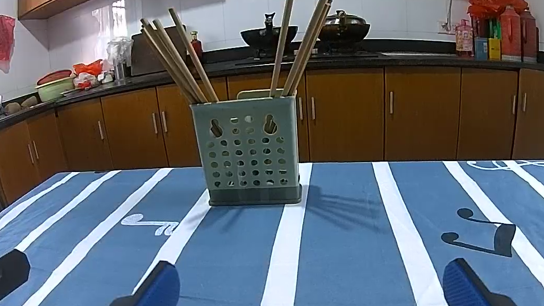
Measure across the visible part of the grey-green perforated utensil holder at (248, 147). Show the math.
True span ≈ 13.1 cm
Edges: (199, 151), (297, 145)
Span in the image = sqrt((297 - 199)^2 + (151 - 145)^2) = 98 px
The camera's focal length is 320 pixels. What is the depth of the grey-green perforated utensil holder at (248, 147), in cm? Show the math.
Distance from the camera = focal length * true span / span in the image = 320 * 13.1 / 98 = 42.8 cm
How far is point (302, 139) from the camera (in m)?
1.60
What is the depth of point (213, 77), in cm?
147.2
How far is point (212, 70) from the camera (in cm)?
149.7
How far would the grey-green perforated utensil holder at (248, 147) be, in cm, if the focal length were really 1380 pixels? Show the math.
Distance from the camera = focal length * true span / span in the image = 1380 * 13.1 / 98 = 184.5 cm
